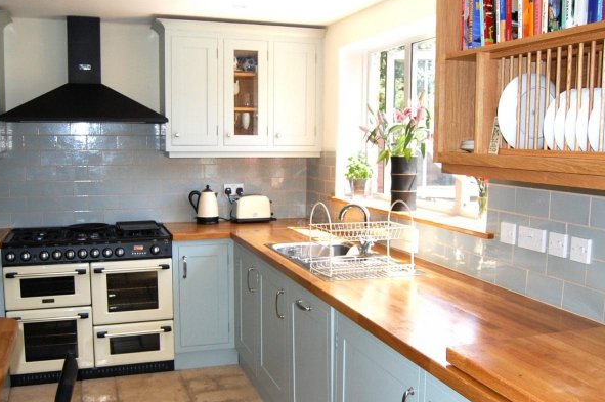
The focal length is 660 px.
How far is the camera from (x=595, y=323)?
228cm

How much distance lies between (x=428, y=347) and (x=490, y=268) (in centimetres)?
98

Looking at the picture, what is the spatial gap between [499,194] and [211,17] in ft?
8.24

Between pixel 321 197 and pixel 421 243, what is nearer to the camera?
pixel 421 243

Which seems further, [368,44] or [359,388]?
[368,44]

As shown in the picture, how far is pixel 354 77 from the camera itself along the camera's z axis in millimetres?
4564

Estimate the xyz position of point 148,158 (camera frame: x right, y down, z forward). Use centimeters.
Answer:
(-111, -31, 479)

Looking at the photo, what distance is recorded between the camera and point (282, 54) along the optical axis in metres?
4.69

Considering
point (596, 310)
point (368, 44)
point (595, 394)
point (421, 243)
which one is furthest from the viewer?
point (368, 44)

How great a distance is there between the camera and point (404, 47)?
13.3 feet

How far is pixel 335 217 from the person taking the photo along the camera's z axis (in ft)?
14.9

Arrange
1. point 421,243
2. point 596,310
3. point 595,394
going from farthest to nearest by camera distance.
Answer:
point 421,243
point 596,310
point 595,394

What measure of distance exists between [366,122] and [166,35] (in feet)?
4.83

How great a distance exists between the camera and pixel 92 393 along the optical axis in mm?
4001

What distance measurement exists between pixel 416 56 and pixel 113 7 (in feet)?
6.19

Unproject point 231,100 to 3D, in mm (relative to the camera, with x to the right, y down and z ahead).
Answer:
(-491, -696, 4599)

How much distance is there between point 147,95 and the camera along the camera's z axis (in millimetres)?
4744

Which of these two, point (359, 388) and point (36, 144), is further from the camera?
point (36, 144)

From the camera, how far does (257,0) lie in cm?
391

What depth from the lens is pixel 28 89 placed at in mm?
4501

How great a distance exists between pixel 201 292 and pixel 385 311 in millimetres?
2192

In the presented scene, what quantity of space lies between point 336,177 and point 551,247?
2.26 meters

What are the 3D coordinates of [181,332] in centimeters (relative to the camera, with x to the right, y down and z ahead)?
(-80, 88, 437)
